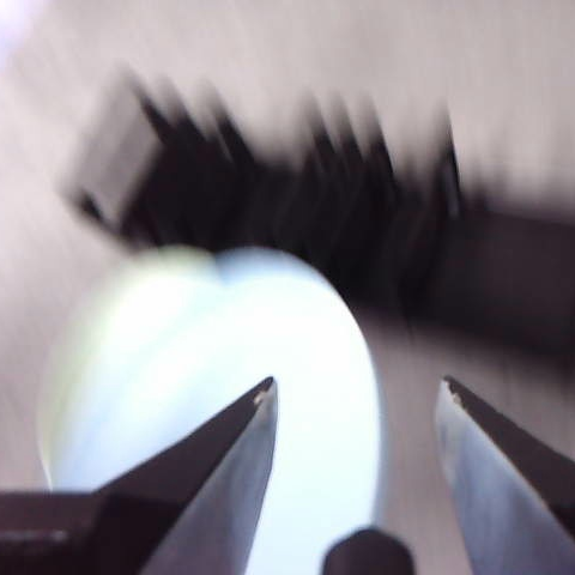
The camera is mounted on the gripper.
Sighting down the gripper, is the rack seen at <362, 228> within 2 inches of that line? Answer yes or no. yes
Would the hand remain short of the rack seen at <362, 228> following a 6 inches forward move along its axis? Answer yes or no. yes
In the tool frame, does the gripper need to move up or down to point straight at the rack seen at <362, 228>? down
